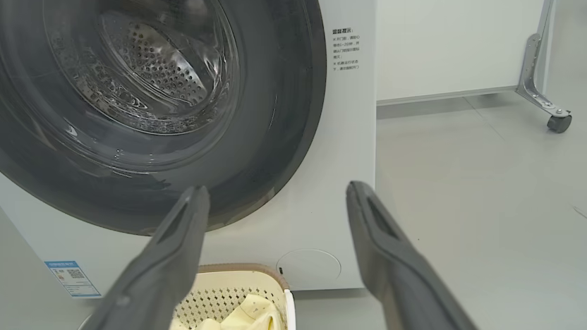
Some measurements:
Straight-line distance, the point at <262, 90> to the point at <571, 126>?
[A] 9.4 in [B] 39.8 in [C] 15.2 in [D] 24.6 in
B

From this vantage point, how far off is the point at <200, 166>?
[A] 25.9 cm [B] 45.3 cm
B

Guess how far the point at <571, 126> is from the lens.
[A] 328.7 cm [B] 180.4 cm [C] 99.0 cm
C

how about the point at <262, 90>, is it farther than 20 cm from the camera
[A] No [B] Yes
B

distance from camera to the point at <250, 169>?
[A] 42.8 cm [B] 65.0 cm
A

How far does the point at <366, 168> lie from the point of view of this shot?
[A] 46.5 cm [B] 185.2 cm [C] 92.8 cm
A

